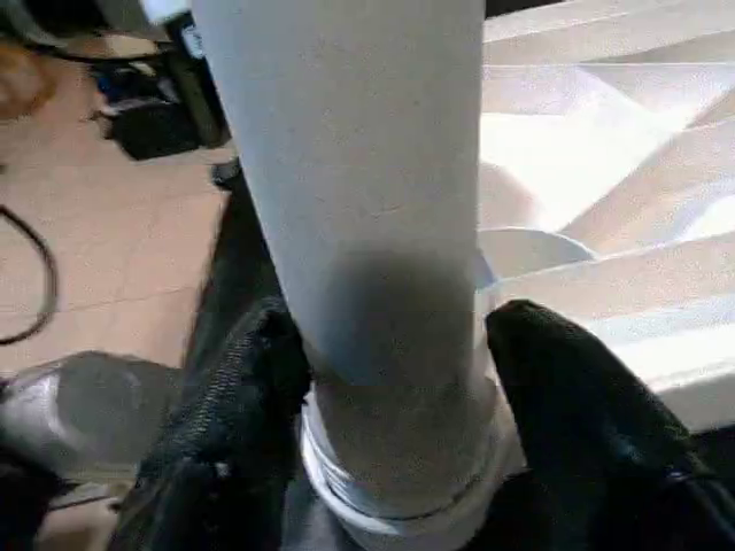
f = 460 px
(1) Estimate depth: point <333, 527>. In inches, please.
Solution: 6.0in
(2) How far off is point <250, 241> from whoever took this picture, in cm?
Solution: 28.7cm
